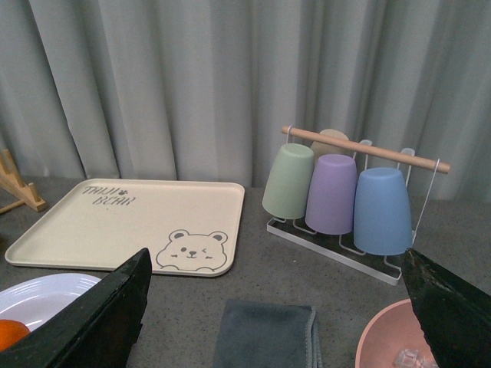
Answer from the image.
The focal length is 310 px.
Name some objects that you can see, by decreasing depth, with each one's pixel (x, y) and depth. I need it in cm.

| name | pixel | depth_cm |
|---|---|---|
| wooden rack | [11, 180] | 63.4 |
| beige bear tray | [186, 228] | 56.6 |
| beige cup | [319, 149] | 50.1 |
| cup drying rack | [342, 249] | 49.6 |
| green cup | [287, 187] | 47.3 |
| purple cup | [330, 206] | 44.1 |
| white plate | [32, 303] | 41.0 |
| blue cup | [382, 217] | 39.8 |
| wooden rack | [441, 167] | 38.7 |
| dark gray cloth | [252, 334] | 37.0 |

